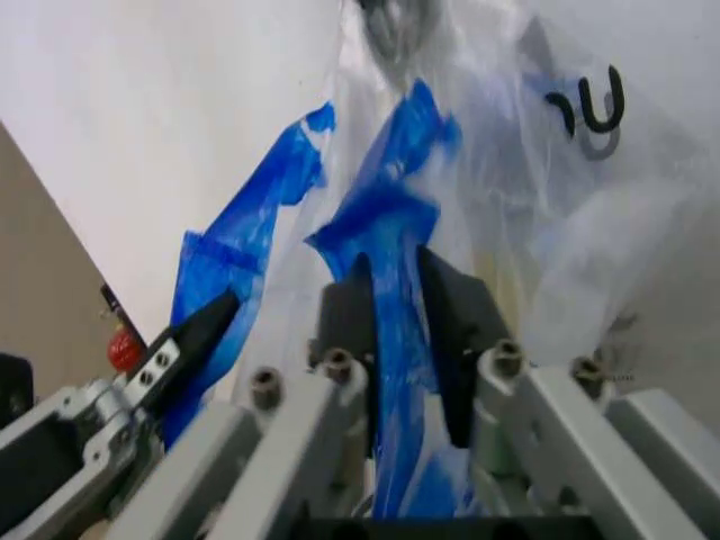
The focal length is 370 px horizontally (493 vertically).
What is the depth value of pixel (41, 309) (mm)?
1610

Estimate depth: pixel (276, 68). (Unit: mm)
366

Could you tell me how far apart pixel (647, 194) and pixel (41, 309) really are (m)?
2.106

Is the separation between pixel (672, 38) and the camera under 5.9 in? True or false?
False

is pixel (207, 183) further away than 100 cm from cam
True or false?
False

